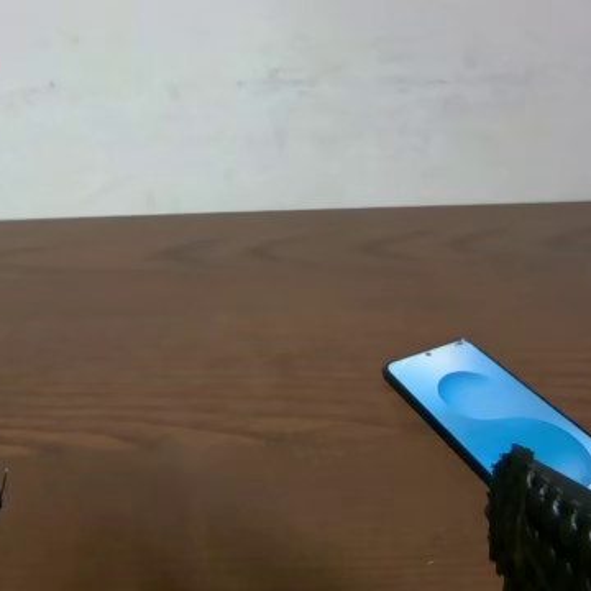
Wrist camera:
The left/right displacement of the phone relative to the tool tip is 0.147 m right.
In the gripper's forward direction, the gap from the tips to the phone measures 0.200 m.
